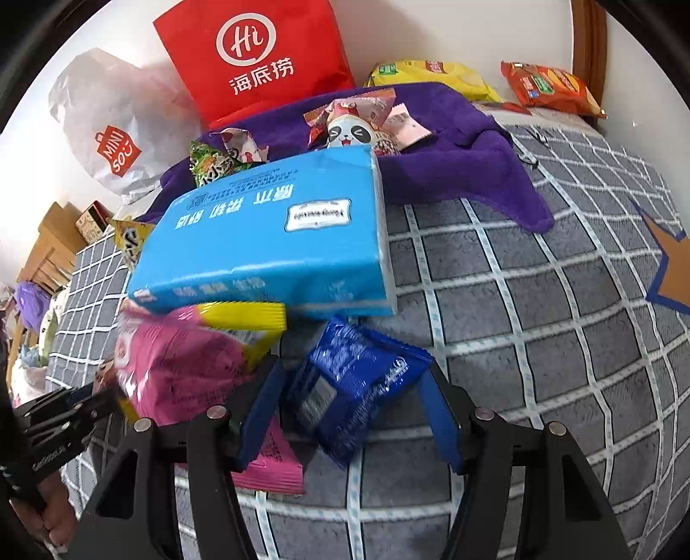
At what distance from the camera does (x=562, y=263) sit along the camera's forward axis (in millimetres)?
125

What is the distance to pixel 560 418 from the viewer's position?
0.283 feet

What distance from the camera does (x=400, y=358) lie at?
0.104 m

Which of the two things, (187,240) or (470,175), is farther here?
(470,175)

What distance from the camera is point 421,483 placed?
0.087 m

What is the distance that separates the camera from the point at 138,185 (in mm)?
336

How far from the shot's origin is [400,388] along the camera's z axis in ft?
0.331

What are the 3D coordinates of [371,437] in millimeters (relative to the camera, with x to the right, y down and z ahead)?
(9, 65, 107)

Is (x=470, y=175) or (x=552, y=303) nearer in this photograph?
(x=552, y=303)

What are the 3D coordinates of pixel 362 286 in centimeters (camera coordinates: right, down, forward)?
(0.5, -0.3, 10.6)

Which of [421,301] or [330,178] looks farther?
[421,301]

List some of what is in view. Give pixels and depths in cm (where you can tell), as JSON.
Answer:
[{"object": "purple towel", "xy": [453, 150]}, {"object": "pink bag", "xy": [172, 366], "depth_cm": 8.3}, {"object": "blue tissue pack", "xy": [267, 241], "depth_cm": 10.4}, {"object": "red paper bag", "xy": [254, 56]}, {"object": "dark blue snack packet", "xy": [366, 362], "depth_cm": 10.7}]

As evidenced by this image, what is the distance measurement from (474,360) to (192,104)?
0.503 meters

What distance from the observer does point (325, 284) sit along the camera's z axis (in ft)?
0.346

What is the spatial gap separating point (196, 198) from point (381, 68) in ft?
1.048

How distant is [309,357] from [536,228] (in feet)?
0.529

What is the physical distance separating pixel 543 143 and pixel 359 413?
29.5 centimetres

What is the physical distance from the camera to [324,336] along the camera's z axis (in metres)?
0.120
